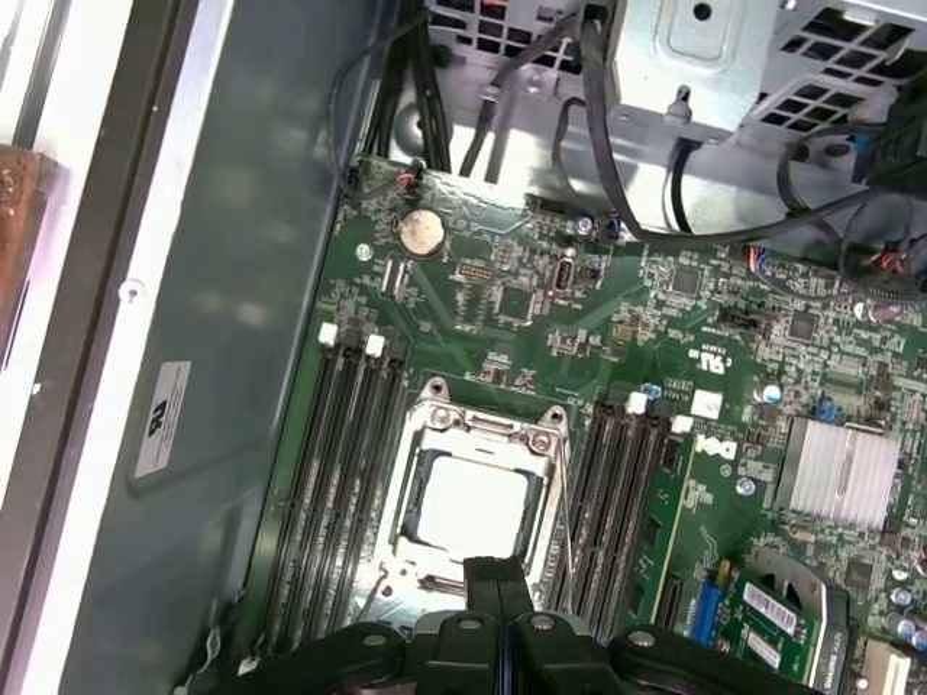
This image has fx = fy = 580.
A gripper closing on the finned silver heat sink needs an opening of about 4.7 cm.
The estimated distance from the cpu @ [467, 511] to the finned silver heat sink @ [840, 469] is 16.5 cm.
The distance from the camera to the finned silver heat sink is 25.0 cm.
